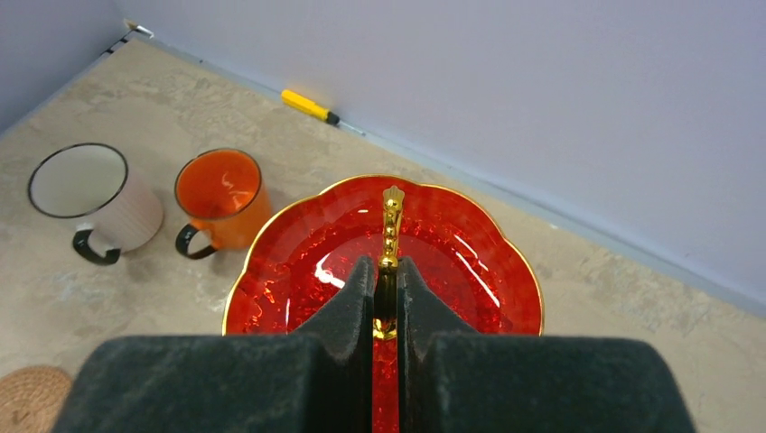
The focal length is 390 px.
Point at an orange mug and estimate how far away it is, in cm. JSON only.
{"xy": [221, 198], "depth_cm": 46.7}
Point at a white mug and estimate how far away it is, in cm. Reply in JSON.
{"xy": [86, 189], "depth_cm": 43.1}
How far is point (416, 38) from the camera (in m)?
0.431
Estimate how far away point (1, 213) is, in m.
0.458
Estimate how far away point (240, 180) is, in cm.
45.4
